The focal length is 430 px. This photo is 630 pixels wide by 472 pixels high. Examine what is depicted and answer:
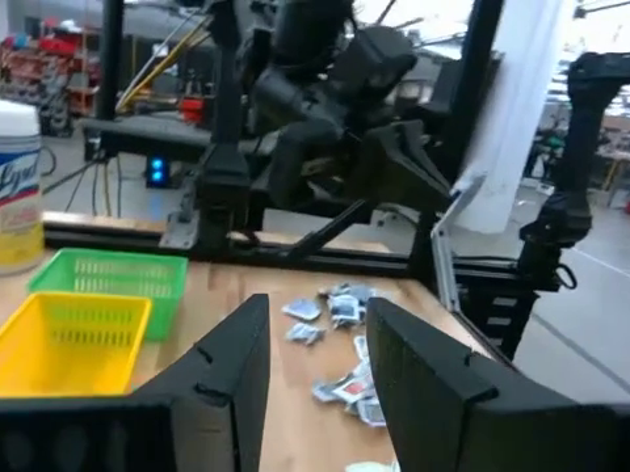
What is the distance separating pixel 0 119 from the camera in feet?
1.537

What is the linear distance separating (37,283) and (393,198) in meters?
0.366

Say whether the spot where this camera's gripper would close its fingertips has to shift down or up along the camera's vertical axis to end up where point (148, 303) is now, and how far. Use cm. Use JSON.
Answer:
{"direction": "down", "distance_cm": 4.7}

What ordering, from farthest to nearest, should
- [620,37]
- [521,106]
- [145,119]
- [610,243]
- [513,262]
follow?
1. [610,243]
2. [620,37]
3. [521,106]
4. [145,119]
5. [513,262]

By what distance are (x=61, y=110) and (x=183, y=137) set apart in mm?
4660

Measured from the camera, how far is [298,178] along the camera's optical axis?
292mm

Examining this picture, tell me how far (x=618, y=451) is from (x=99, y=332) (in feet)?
1.489

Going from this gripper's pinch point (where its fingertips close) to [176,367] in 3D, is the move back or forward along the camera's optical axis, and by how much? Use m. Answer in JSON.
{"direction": "back", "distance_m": 0.044}

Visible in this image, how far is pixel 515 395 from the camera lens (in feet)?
0.203

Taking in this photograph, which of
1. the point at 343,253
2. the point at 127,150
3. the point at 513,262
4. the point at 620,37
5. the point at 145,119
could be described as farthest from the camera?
the point at 620,37

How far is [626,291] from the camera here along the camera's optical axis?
350.2 centimetres

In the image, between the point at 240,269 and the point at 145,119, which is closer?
the point at 240,269

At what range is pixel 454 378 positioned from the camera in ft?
0.218

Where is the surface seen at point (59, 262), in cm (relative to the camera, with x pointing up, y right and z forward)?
(-3.2, -30.0, 47.7)

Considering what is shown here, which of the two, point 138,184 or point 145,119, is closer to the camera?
point 145,119

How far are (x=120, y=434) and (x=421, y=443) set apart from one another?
58mm

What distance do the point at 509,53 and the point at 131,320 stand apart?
4223 millimetres

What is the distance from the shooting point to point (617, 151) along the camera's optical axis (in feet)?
16.004

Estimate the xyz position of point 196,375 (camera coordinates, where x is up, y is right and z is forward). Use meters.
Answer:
(-0.021, -0.018, 0.063)

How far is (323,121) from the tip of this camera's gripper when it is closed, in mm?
214

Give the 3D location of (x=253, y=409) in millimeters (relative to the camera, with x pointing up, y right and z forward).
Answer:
(-31, -11, 76)

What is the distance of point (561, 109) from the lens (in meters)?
4.746

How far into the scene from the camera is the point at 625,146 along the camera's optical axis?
4844 millimetres

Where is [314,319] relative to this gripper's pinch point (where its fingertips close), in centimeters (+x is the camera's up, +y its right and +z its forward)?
(-8.9, -0.4, 44.9)

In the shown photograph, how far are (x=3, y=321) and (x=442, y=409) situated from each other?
510mm

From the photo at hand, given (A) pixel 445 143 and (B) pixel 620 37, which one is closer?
(A) pixel 445 143

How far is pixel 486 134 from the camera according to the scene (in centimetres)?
398.6
